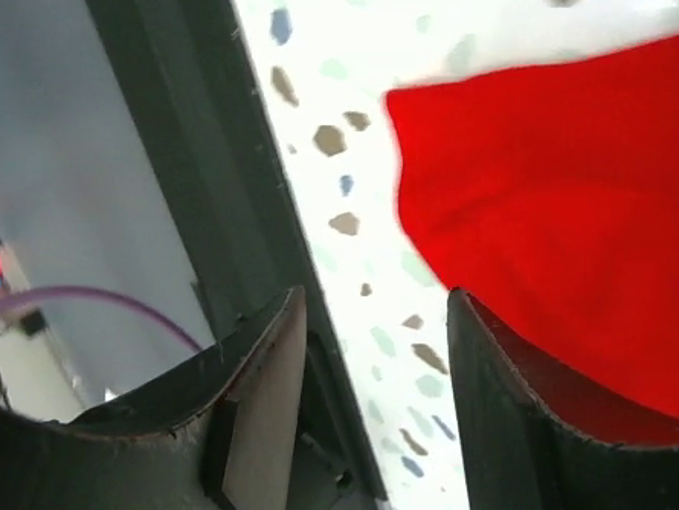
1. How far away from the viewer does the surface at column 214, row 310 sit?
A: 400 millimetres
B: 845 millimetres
A
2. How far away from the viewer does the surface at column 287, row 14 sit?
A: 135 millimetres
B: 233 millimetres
B
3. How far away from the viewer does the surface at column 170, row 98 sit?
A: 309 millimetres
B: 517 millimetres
A
